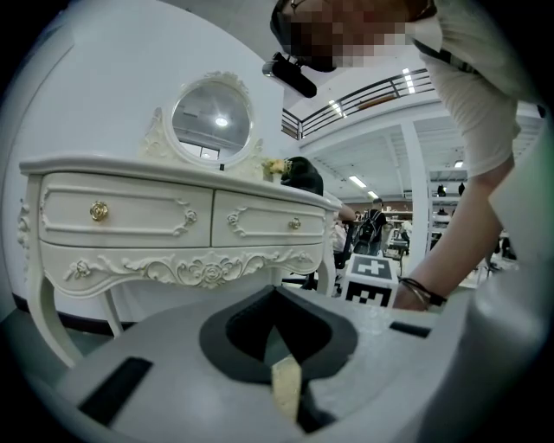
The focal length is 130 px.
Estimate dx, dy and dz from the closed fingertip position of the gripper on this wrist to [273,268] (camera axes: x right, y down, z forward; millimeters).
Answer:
(-33, 254, 706)

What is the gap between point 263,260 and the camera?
0.312 m

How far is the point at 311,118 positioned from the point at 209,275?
423.8cm

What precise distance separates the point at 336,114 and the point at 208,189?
12.021ft

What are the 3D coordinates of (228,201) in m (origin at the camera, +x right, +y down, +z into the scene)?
(-0.102, -0.042, 0.260)

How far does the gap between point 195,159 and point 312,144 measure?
10.281 feet

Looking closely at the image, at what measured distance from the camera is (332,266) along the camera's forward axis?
508 millimetres

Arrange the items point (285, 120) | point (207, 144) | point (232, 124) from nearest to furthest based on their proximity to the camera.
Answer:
point (207, 144)
point (232, 124)
point (285, 120)

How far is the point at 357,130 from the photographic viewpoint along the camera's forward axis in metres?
1.979

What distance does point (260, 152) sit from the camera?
0.738m

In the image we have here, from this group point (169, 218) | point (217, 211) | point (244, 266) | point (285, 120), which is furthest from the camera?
point (285, 120)

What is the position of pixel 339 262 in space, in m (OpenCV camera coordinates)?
(0.469, 0.310, 0.898)

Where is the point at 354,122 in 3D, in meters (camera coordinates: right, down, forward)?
(1.502, -1.922, 1.954)

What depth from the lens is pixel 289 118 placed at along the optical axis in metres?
3.224

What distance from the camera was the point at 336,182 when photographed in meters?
4.622

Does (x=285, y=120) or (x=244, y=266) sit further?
(x=285, y=120)

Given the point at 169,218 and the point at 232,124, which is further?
the point at 232,124

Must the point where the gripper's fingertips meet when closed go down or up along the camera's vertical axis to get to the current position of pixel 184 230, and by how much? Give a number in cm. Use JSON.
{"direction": "up", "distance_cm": 3.6}

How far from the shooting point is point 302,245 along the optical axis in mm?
377

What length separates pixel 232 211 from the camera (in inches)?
10.54

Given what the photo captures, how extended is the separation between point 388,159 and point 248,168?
13.360 feet

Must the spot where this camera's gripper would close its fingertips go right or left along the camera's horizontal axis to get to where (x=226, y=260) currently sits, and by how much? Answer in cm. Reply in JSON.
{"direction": "left", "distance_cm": 11.5}

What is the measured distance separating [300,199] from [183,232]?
288mm

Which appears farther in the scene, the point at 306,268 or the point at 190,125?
the point at 190,125

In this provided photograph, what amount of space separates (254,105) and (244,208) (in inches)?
33.19

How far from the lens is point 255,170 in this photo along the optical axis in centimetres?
72.3

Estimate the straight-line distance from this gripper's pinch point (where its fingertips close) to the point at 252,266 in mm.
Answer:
205
